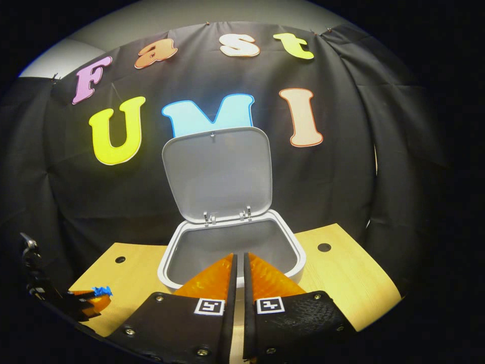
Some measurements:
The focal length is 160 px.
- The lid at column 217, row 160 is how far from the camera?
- Roughly 11.2 in.
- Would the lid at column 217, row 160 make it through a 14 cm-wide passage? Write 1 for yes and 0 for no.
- 0
